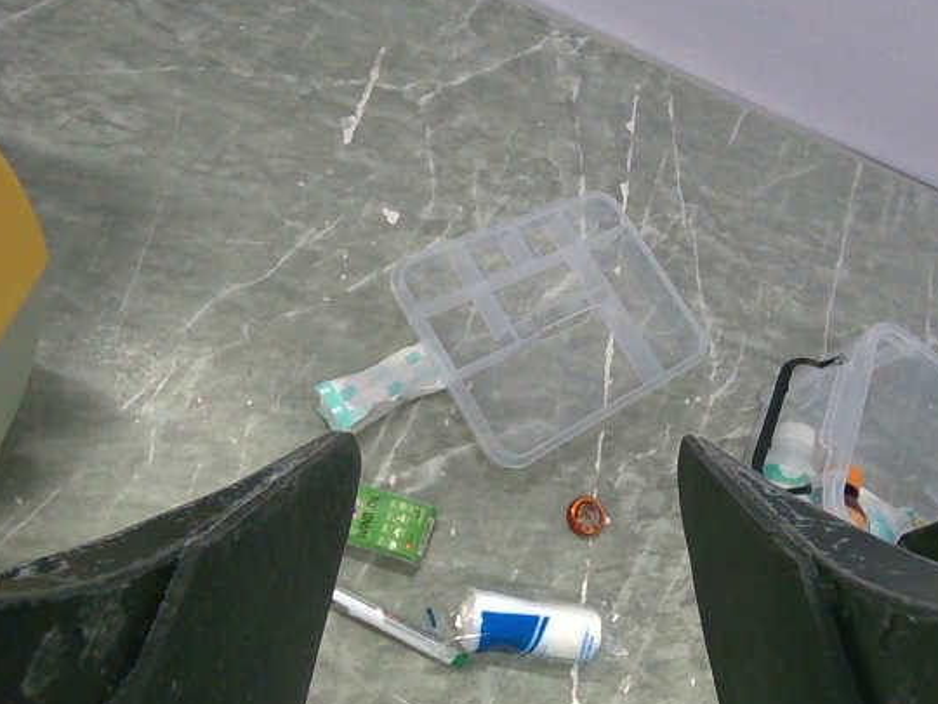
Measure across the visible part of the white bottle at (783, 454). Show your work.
Actual size ≈ 3.3 cm
Opposite edges: (768, 454), (813, 454)
Size in pixels = 813 - 768 = 45 px
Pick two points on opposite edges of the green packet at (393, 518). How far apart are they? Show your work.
Actual size ≈ 3.2 cm
Opposite edges: (384, 553), (399, 496)
Size in pixels = √((399 - 384)² + (553 - 496)²) = 59 px
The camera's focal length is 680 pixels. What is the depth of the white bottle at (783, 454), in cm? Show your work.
Depth = focal length · actual size / size in pixels = 680 · 3.3 / 45 = 49.9 cm
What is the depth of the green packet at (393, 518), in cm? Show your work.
Depth = focal length · actual size / size in pixels = 680 · 3.2 / 59 = 36.9 cm
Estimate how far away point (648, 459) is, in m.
0.491
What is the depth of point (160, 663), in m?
0.074
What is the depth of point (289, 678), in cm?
11.2
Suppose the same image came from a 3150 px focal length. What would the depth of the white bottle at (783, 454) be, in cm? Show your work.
Depth = focal length · actual size / size in pixels = 3150 · 3.3 / 45 = 231.0 cm
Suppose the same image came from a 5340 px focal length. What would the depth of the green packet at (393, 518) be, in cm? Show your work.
Depth = focal length · actual size / size in pixels = 5340 · 3.2 / 59 = 289.6 cm
